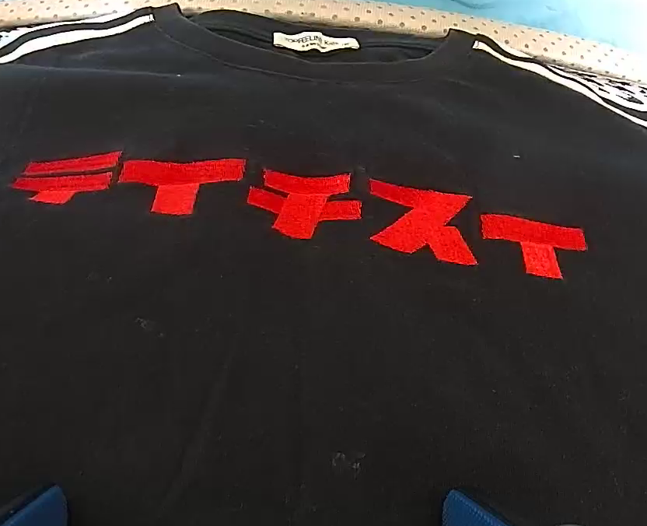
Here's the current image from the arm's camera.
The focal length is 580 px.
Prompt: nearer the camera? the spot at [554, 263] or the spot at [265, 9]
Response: the spot at [554, 263]

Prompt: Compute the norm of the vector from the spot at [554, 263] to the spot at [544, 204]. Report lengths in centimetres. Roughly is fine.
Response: 3 cm

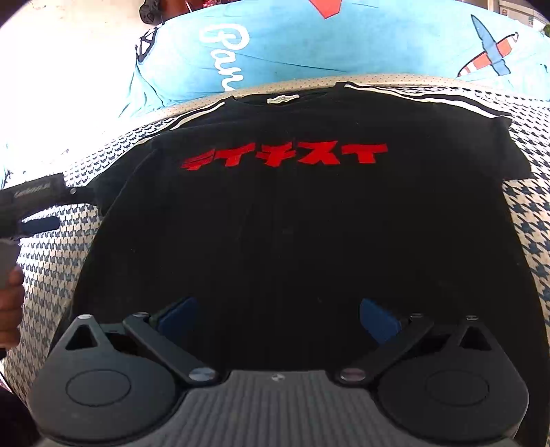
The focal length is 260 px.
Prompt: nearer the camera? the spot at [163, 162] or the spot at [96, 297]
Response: the spot at [96, 297]

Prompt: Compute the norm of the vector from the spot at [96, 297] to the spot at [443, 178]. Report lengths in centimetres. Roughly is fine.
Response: 32 cm

